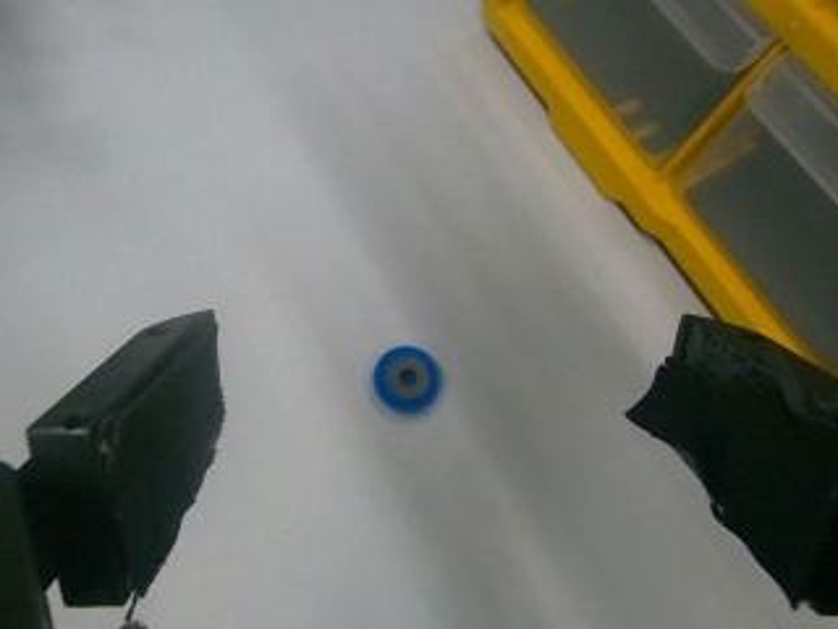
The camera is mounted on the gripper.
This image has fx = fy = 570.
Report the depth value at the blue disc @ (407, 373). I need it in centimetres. 24.6 centimetres
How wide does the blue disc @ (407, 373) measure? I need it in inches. 1.1 inches
